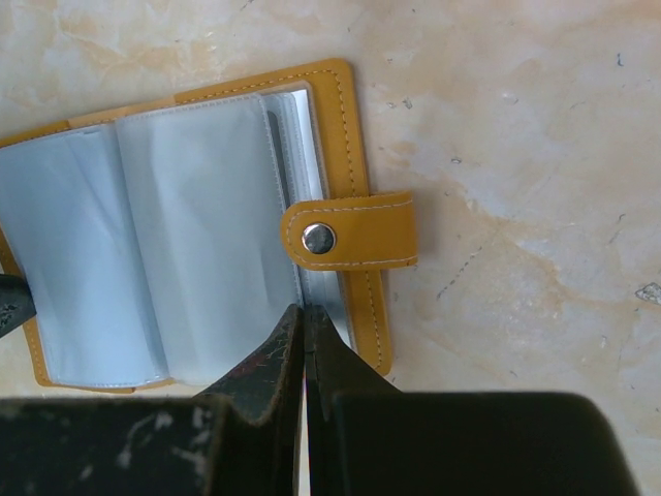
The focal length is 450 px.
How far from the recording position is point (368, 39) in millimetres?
132

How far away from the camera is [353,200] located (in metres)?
0.129

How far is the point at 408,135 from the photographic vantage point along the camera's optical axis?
13.6 centimetres

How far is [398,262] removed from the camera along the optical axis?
130 mm

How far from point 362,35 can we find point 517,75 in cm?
4.6

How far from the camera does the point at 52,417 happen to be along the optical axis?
0.105 feet

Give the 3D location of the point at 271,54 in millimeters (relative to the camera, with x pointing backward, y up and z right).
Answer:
(-139, 61, -19)

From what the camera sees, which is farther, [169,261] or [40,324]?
[40,324]

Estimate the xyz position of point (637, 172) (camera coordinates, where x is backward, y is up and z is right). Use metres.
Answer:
(-0.124, 0.021, 0.084)

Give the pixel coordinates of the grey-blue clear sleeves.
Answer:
[140,227]

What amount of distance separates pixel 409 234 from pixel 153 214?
0.087m

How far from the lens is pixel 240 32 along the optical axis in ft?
0.459

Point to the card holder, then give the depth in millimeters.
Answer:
[170, 227], 151 millimeters

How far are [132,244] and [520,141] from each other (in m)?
0.132

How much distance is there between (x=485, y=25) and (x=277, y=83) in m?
0.062

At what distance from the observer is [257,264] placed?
5.82 inches

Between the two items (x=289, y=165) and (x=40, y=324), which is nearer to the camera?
(x=289, y=165)

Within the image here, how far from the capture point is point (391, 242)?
12.9 cm

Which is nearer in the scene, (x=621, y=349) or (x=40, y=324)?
(x=621, y=349)
